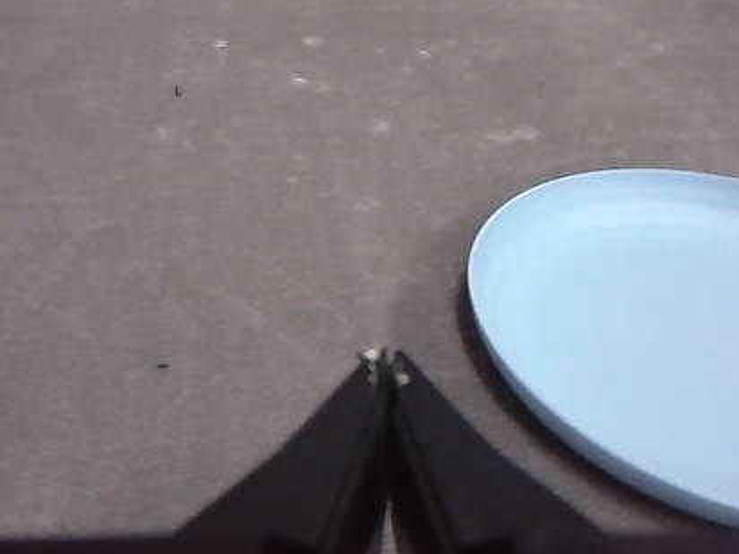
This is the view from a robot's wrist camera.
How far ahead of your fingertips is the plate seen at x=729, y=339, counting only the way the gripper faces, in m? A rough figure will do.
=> The plate seen at x=729, y=339: 0.18 meters.
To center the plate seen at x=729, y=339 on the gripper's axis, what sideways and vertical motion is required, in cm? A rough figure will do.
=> It's 14 centimeters right and 9 centimeters down in the gripper's frame.
